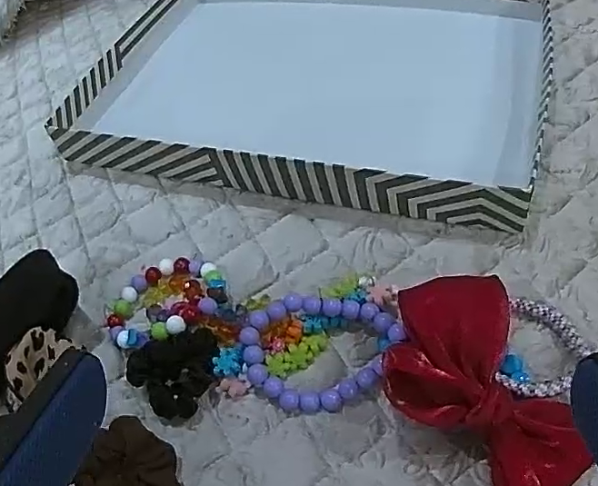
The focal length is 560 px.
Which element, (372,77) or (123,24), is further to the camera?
(123,24)

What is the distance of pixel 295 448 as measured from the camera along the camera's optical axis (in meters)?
0.23

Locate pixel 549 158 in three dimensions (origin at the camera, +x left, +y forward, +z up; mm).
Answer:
(-150, 310, 49)

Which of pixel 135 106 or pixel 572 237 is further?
pixel 135 106

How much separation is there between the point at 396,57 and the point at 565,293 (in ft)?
0.72

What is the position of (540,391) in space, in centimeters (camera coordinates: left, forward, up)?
(-9.9, 21.3, -6.4)

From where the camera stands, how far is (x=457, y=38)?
395 millimetres

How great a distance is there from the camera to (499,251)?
0.28m

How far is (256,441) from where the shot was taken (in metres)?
0.24

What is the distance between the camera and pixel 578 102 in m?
0.33

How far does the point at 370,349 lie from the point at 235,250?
0.326 ft

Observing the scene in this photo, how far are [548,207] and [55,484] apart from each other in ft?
0.92

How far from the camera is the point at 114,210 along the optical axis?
35.2 centimetres

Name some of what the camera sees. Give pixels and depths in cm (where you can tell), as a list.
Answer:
- black band (6, 335)
- striped tray (297, 185): 31.2 cm
- brown scrunchie (124, 471): 22.7 cm
- black scrunchie (165, 371): 25.5 cm
- red bow (470, 390): 20.5 cm

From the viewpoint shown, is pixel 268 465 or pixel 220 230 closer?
pixel 268 465

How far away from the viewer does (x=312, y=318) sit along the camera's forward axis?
26.4 centimetres

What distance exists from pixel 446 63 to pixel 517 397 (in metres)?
0.25

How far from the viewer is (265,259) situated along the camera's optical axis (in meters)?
0.31
